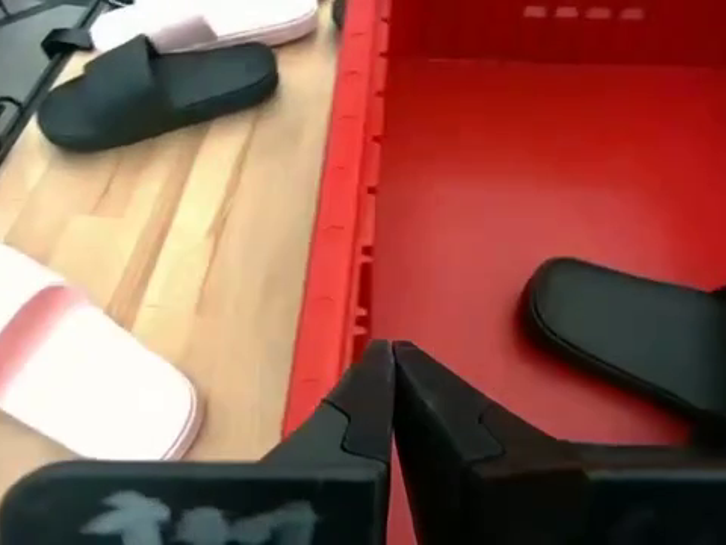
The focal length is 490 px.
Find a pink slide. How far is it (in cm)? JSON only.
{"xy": [46, 368], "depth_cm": 33.9}
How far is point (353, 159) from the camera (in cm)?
21.6
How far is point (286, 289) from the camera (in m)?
0.410
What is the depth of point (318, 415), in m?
0.069
